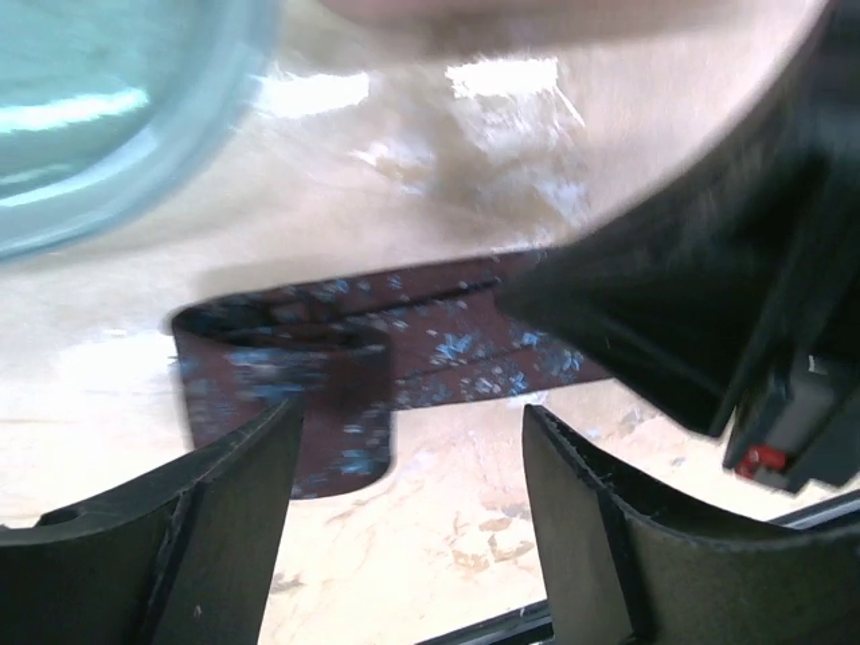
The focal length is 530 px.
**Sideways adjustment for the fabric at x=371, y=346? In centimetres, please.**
Around 1.5 centimetres to the left.

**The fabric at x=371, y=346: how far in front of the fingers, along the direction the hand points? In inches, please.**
Roughly 1.4 inches.

